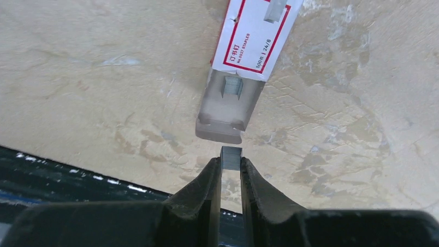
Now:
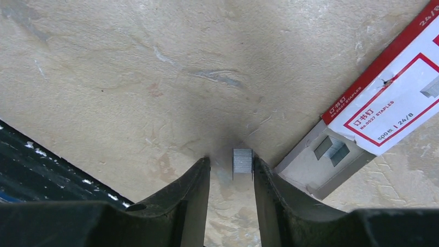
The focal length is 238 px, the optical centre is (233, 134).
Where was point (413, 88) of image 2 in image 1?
[257, 19]
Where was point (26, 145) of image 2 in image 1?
[18, 155]
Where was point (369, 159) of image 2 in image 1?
[262, 85]
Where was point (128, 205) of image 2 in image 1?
[112, 182]
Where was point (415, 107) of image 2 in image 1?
[268, 33]
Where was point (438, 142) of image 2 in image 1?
[316, 55]
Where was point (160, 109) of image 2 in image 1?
[94, 98]
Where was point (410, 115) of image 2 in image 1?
[268, 40]
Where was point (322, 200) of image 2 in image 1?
[256, 133]
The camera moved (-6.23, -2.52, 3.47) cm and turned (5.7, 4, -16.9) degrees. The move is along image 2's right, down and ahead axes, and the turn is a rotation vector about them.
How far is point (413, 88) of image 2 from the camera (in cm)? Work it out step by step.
Same point in image 1: (257, 19)
Lens distortion: small
Corrected for the turn = (257, 19) rotated by (-5.7, -4, 16.9) degrees = (267, 56)
Parallax in x = 267 - 413 = -146 px
Pixels from centre = 267 - 233 = 34 px
Depth = (focal length · move right - pixels from centre · move ahead) / parallax = (238 · (-6.23) - 34 · 3.47) / (-146) = (-1482.74 - 117.98) / (-146) = -1600.72 / (-146) = 11.0 cm
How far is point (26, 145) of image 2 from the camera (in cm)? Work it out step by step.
Same point in image 1: (18, 155)
Lens distortion: small
Corrected for the turn = (18, 155) rotated by (-5.7, -4, 16.9) degrees = (-14, 110)
Parallax in x = -14 - 26 = -40 px
Pixels from centre = -14 - 233 = -247 px
Depth = (focal length · move right - pixels from centre · move ahead) / parallax = (238 · (-6.23) - (-247) · 3.47) / (-40) = (-1482.74 - (-857.09)) / (-40) = -625.65 / (-40) = 15.6 cm
